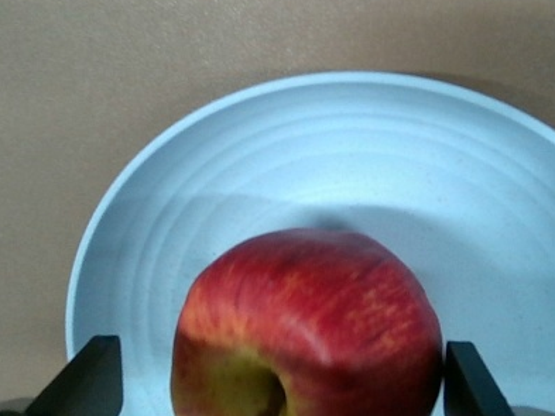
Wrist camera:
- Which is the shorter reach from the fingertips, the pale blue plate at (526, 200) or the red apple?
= red apple
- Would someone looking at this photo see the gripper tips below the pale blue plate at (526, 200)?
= yes
